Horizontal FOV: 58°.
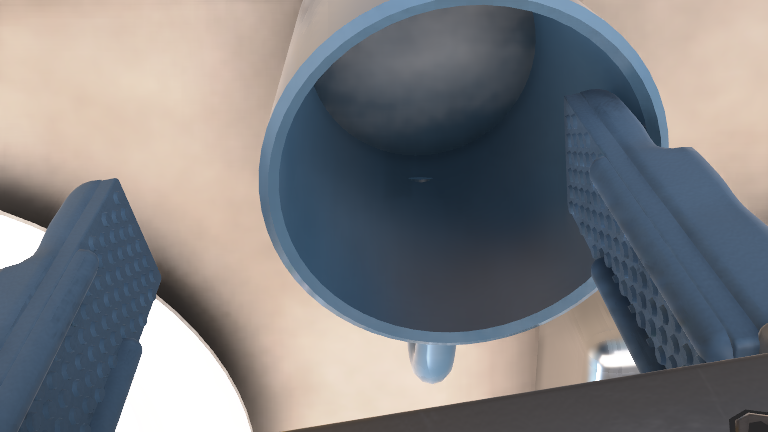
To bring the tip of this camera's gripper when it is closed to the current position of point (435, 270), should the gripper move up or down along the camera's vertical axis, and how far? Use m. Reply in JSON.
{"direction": "down", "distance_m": 0.020}

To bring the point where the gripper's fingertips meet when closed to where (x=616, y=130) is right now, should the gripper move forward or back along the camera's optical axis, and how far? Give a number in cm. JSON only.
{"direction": "back", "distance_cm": 2.7}

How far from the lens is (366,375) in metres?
0.298

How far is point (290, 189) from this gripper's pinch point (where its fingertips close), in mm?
14

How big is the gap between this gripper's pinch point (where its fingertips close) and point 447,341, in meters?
0.042

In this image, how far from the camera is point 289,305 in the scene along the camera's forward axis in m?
0.276

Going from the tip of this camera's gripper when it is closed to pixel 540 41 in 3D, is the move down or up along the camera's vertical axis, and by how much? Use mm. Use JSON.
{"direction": "up", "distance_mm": 48}

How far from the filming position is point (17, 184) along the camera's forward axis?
0.242 m

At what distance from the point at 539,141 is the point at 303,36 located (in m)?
0.085

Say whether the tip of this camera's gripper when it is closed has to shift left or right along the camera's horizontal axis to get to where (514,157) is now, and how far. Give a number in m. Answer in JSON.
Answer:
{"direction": "right", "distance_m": 0.047}

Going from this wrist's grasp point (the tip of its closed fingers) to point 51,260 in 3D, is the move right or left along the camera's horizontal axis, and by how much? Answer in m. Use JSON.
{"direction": "left", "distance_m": 0.051}

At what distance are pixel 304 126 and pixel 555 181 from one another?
0.070 meters

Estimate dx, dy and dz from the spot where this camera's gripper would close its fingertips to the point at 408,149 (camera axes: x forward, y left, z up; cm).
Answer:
(8.3, -1.6, 1.7)

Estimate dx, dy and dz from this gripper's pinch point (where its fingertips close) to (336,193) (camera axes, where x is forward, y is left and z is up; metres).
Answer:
(0.039, 0.006, 0.001)

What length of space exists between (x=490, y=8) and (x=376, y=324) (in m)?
0.109

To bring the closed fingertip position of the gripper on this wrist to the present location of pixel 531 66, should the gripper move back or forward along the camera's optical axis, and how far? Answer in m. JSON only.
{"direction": "forward", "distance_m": 0.070}

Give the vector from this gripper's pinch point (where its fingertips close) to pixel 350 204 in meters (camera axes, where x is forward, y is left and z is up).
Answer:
(0.041, 0.002, -0.002)

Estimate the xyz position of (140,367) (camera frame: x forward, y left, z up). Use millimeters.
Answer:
(268, 94, -59)

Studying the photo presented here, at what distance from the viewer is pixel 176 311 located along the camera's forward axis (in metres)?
0.275

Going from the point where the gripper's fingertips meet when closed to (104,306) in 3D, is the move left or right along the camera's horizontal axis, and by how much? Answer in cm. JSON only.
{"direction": "left", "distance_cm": 4.6}
